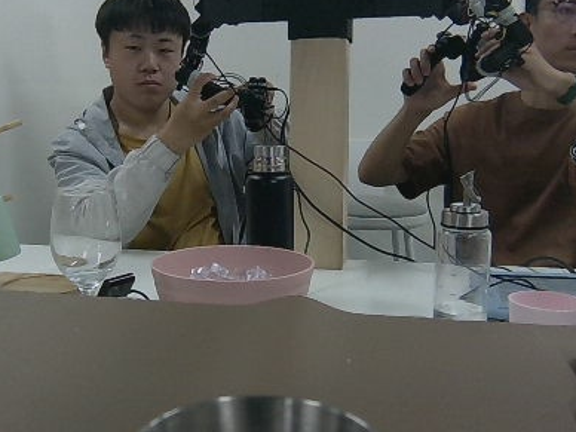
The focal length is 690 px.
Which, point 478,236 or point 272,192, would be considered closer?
point 478,236

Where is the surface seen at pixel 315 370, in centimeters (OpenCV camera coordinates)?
(1.8, 10.5, 47.5)

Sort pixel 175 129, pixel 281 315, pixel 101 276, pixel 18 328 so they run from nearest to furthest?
pixel 18 328 → pixel 281 315 → pixel 101 276 → pixel 175 129

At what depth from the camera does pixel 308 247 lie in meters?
1.207

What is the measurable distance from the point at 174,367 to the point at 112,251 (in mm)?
287

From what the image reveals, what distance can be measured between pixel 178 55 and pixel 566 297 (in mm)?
878

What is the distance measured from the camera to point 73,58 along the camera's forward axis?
255.3 centimetres

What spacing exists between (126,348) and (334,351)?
0.507 feet

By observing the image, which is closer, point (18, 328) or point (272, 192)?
point (18, 328)

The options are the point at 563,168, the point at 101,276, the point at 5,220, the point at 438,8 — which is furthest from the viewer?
the point at 563,168

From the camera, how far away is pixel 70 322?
0.564 metres

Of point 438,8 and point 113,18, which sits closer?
point 438,8

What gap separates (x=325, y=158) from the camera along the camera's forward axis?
1.193m

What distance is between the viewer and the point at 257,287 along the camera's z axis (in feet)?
2.432

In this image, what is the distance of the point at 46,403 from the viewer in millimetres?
410

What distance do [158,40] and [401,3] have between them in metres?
0.465

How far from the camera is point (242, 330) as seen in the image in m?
0.555

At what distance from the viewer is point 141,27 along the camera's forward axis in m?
1.288

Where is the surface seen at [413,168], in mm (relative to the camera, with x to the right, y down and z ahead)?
(286, -109, 1615)

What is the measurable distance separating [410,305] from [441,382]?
0.555m

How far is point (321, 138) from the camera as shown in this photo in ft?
3.903

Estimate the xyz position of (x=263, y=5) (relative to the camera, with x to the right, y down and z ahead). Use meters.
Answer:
(-0.042, -0.358, 1.172)

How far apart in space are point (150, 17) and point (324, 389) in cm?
101.6
